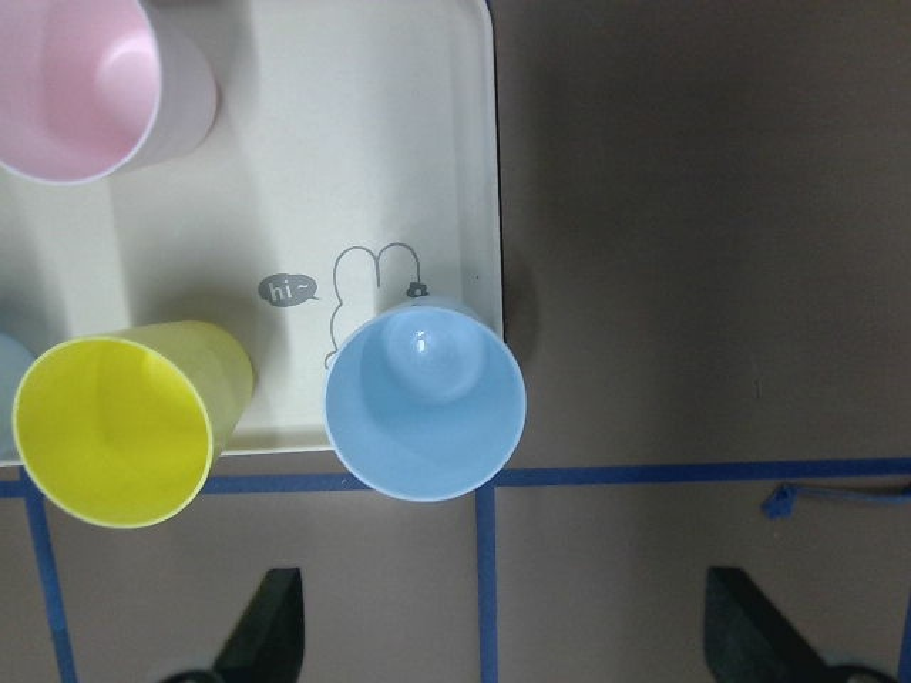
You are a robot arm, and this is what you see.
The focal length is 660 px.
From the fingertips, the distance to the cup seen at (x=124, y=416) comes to 216mm.
